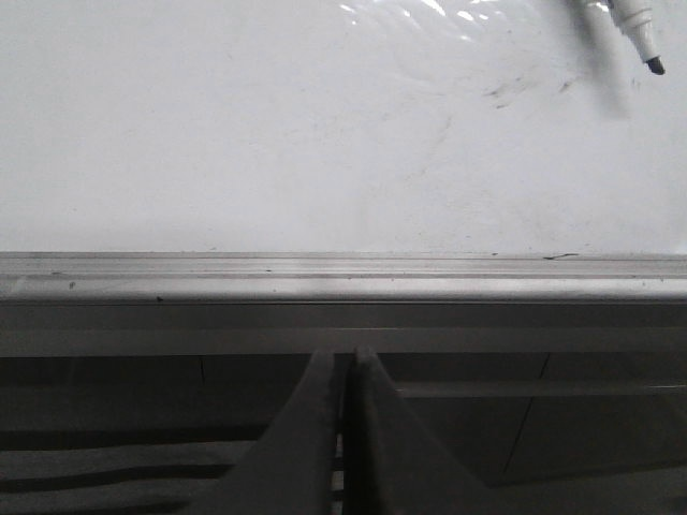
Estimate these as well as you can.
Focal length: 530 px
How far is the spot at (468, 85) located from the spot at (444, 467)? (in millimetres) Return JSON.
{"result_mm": 187}
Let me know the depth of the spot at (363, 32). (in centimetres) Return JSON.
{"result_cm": 22.4}
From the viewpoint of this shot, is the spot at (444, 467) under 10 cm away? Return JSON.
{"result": true}
